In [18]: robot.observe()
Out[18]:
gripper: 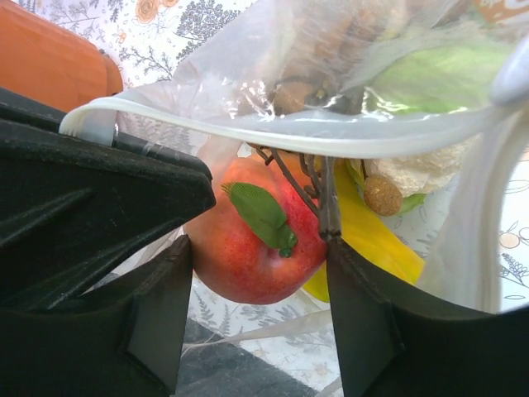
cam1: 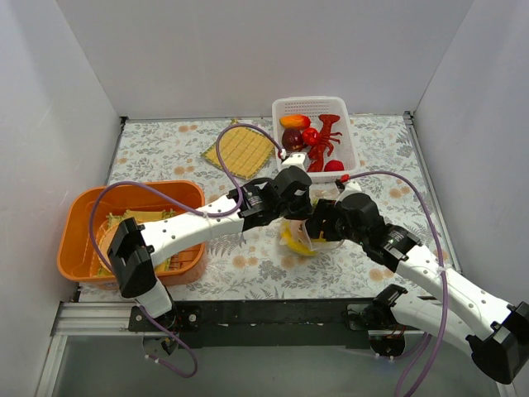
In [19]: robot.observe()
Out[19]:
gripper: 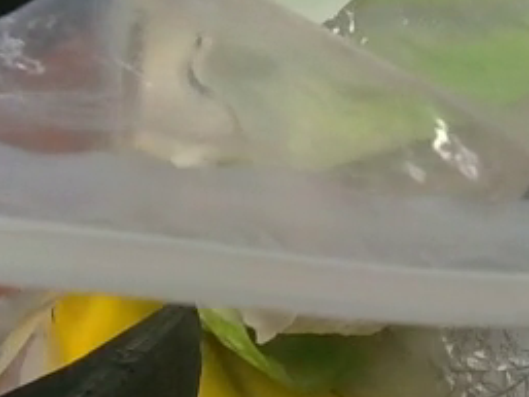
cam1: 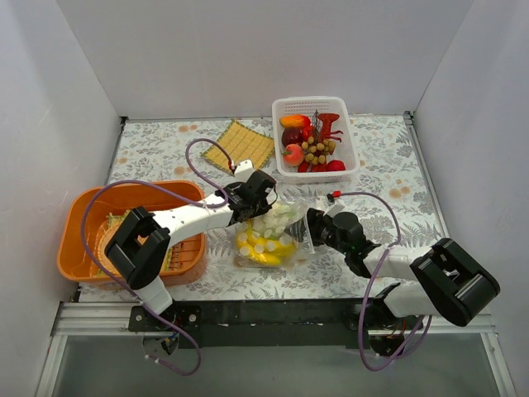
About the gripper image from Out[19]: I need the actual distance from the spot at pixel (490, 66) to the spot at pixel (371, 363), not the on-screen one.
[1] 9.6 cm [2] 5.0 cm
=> [1]
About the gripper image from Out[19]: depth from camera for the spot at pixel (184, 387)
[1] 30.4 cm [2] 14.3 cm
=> [2]
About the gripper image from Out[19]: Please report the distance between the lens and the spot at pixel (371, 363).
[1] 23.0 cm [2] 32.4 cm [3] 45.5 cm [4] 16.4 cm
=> [1]
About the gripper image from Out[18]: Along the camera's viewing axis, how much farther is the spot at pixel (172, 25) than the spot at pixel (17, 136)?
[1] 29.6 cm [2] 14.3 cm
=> [1]
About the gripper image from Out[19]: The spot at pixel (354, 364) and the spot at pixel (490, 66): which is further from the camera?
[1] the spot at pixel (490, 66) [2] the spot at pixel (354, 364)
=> [2]
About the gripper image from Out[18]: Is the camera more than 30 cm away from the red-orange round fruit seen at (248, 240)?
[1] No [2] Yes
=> [1]
